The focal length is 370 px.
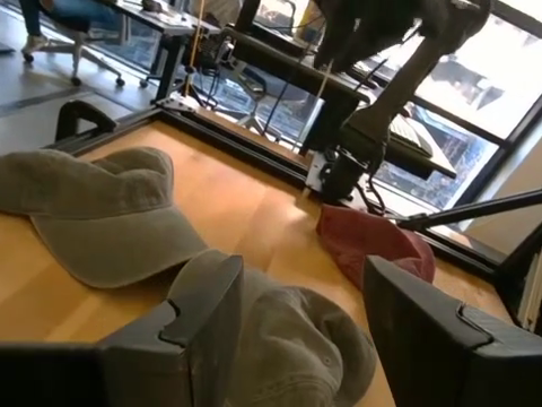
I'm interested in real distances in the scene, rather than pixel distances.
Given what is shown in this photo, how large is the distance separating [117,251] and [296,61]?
0.859 meters

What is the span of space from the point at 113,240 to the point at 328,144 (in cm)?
86.7

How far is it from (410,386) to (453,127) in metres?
3.905

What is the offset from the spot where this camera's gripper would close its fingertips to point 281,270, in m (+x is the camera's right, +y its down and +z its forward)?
(0.004, 0.067, 0.366)

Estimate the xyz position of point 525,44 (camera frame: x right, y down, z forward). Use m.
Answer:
(2.176, -1.356, 3.092)

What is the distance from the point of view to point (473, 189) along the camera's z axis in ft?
11.789

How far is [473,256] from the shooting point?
73.8 centimetres

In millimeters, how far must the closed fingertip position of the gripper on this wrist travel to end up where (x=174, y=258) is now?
271

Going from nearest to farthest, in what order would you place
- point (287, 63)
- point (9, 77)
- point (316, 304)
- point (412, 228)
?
point (316, 304)
point (412, 228)
point (287, 63)
point (9, 77)

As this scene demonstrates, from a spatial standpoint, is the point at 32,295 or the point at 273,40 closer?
the point at 32,295

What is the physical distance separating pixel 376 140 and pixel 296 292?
368 mm

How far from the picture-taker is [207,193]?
0.558 meters

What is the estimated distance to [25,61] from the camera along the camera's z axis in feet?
9.233

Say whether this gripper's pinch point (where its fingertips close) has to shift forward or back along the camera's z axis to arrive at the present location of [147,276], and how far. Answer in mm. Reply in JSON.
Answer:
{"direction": "forward", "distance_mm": 231}

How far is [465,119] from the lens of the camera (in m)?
3.439

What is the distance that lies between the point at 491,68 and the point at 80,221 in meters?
3.784

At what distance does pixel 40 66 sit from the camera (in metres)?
2.854

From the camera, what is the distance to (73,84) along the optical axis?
2.837 meters

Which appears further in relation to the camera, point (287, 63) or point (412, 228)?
point (287, 63)

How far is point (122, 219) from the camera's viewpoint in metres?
0.369

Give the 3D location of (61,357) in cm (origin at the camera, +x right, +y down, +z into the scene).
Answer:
(-1.9, 1.4, 3.3)

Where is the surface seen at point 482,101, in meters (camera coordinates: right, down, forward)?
(1.952, -0.942, 3.343)

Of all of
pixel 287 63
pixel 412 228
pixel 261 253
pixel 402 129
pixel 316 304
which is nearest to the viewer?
pixel 316 304

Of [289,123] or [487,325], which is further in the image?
[289,123]

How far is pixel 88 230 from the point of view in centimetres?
35.8

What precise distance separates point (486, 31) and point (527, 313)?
3336 millimetres

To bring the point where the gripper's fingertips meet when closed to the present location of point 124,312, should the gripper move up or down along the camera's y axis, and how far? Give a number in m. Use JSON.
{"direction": "down", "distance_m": 0.079}
